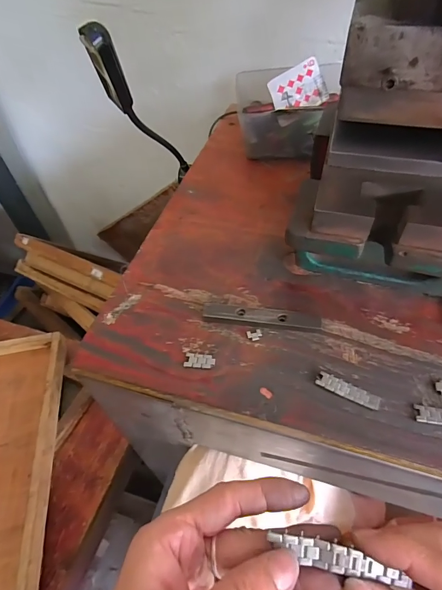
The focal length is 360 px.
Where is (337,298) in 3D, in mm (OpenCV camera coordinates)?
(106, 3, 331)

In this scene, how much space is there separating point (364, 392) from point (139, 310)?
0.667 feet

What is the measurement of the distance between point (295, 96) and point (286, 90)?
16 millimetres

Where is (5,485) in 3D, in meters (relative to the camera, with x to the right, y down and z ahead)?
(-0.257, 0.227, 0.431)

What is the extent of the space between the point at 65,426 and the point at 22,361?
119 millimetres

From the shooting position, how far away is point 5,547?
0.393 metres

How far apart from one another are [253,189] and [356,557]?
37.5 cm

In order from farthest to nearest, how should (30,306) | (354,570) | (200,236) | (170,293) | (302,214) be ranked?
(30,306)
(200,236)
(170,293)
(302,214)
(354,570)

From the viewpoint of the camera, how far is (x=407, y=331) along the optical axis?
30.4 centimetres

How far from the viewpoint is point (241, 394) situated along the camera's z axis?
0.279 m

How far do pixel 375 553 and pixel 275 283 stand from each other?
0.227 m

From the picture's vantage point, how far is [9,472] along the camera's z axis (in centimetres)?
44.0

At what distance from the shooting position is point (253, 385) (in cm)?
28.2

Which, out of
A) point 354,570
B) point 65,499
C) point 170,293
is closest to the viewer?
point 354,570

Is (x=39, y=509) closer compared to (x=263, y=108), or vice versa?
(x=39, y=509)

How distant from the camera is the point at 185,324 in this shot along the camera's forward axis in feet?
1.063

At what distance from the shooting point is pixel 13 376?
0.509 meters

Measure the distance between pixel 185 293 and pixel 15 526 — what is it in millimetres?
326

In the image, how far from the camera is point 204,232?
39.8 cm

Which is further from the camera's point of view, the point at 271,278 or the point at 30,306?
the point at 30,306

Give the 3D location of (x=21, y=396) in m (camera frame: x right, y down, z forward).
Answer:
(-0.275, 0.139, 0.497)

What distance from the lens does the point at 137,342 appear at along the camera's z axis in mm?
315

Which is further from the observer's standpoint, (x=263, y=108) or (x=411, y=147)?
(x=263, y=108)
